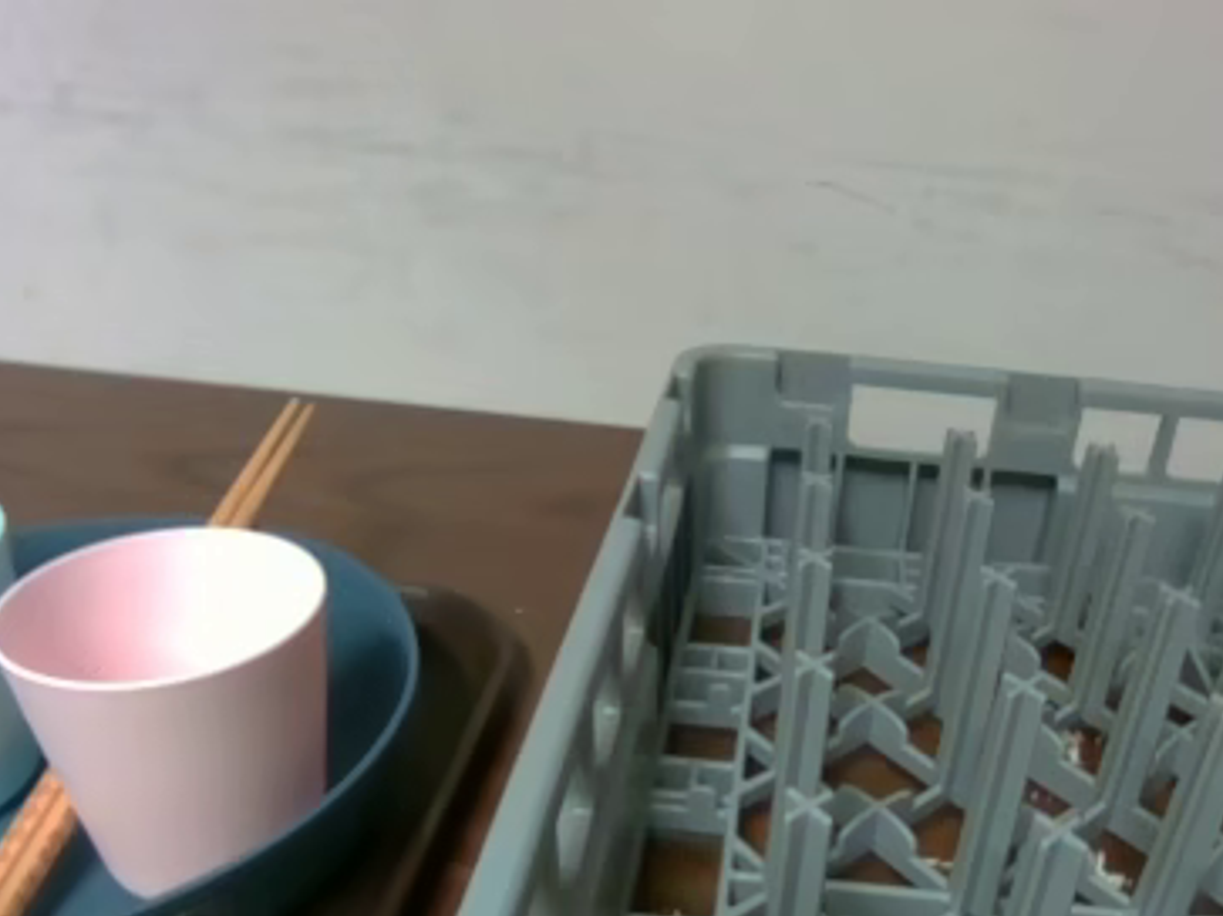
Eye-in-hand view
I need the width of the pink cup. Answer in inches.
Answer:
The estimated width of the pink cup is 2.8 inches.
